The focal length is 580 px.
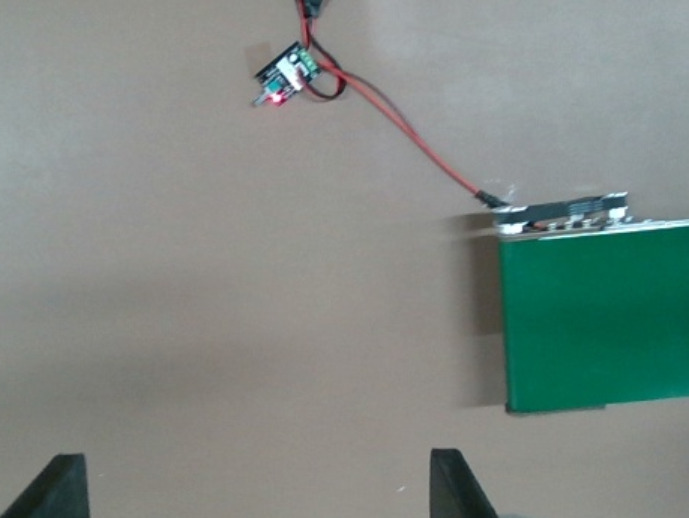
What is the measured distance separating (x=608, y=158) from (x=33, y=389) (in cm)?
59.6

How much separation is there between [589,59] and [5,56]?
1.746 feet

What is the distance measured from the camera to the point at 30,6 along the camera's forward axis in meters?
0.50

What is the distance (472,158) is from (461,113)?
0.139 feet

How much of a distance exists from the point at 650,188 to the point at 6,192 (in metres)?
0.60

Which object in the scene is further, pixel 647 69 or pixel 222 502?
pixel 222 502

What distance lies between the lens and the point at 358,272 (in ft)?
1.83

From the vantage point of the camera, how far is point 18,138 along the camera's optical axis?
0.52 meters

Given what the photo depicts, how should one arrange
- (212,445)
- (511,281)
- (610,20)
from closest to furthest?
(511,281) → (610,20) → (212,445)

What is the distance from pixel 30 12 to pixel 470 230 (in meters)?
0.45

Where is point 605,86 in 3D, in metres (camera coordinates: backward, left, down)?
(-0.541, -0.236, -0.157)

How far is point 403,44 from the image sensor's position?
525mm

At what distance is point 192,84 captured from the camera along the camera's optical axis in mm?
519

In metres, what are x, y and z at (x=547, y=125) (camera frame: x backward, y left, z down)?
(-0.543, -0.184, -0.123)

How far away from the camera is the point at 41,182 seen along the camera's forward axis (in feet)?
1.72

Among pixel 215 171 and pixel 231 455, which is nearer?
pixel 215 171

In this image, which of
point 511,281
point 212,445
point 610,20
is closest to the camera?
point 511,281

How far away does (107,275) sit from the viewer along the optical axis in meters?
0.54

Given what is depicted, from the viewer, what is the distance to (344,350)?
0.57 meters

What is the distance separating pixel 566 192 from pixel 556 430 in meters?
0.23

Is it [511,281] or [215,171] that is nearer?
[511,281]

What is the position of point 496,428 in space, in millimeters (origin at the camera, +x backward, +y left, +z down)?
(-590, -148, 167)

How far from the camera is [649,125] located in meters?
0.55
